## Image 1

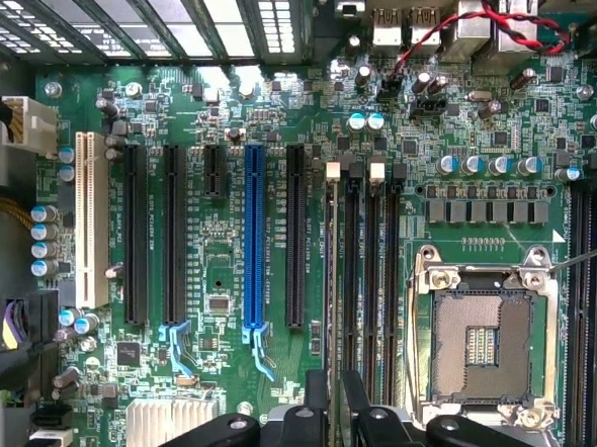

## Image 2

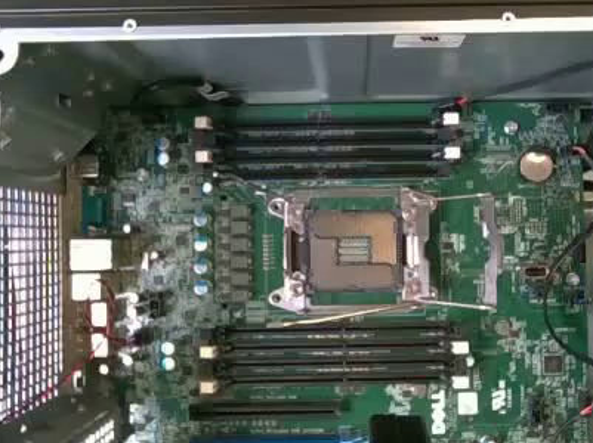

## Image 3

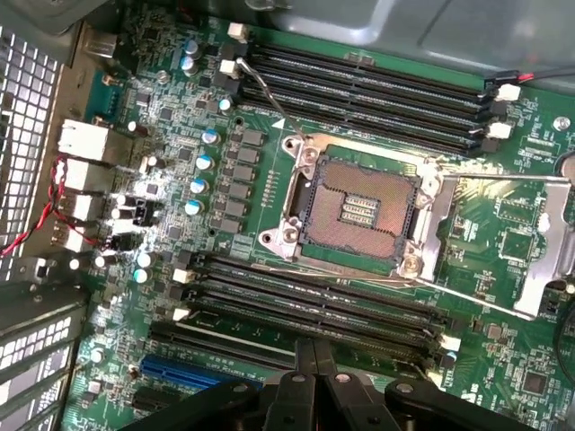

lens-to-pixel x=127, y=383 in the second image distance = 0.370 metres.
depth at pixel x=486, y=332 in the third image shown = 0.201 metres.
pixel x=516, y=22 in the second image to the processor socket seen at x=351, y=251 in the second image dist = 0.183 metres.
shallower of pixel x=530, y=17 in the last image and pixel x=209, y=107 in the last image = Pixel x=530, y=17 in the last image.
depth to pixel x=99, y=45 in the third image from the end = 0.191 metres.
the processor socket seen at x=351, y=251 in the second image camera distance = 0.356 metres.
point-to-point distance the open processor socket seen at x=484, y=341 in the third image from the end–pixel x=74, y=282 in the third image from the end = 0.213 metres.
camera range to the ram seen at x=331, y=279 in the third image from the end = 0.186 metres.
